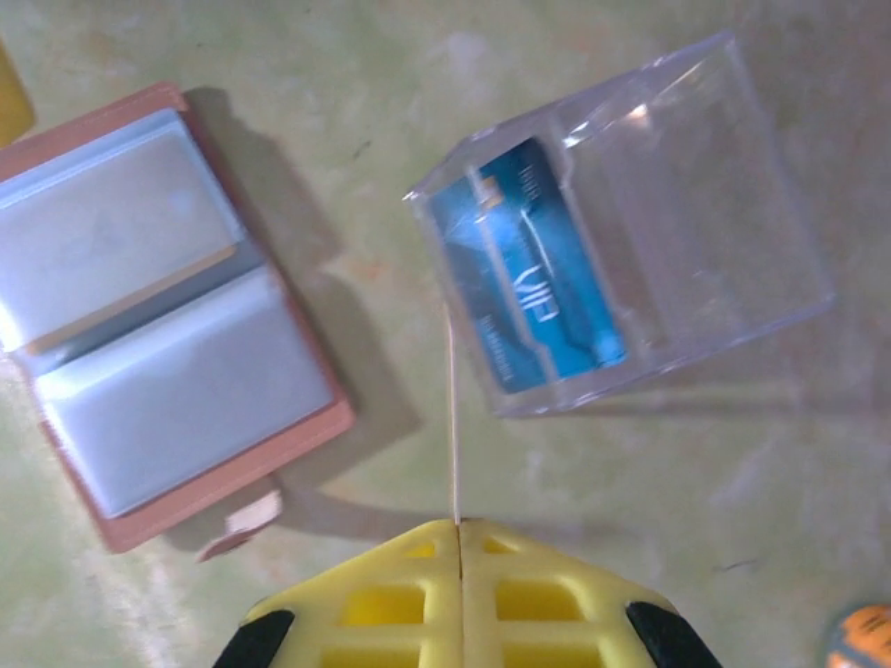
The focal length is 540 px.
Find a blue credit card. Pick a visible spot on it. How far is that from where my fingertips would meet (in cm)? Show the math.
Where the fingertips would meet: pixel (459, 547), depth ≈ 9.3 cm
Blue credit card: pixel (521, 267), depth ≈ 20.2 cm
Ahead = object depth - fingertip depth = 20.2 - 9.3 = 10.9 cm
Right of the fingertips ≈ 2.5 cm
Down from the fingertips ≈ -6.1 cm
Straight-line distance = √(ahead² + right² + down²) = √(10.9² + 2.5² + (-6.1)²) = 12.7 cm
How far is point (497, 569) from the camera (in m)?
0.072
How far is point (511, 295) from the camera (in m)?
0.207
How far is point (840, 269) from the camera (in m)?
0.260
